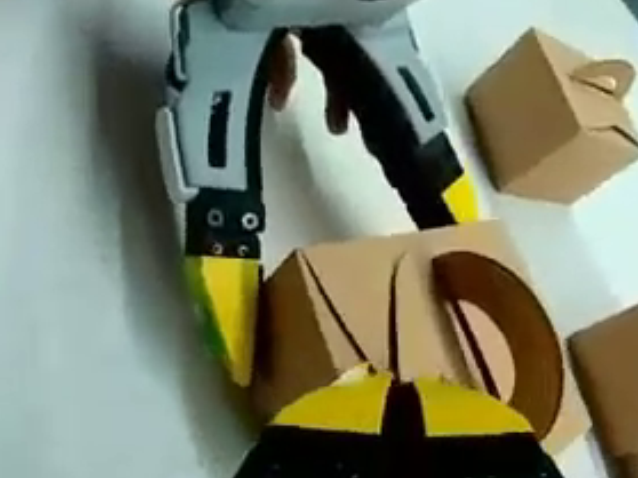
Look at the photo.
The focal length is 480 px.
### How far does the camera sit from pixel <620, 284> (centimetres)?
About 34.9 centimetres

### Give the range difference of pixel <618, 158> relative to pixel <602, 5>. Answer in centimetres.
About -44.5 centimetres

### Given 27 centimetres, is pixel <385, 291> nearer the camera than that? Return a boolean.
True

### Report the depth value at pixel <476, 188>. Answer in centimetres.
About 31.9 centimetres

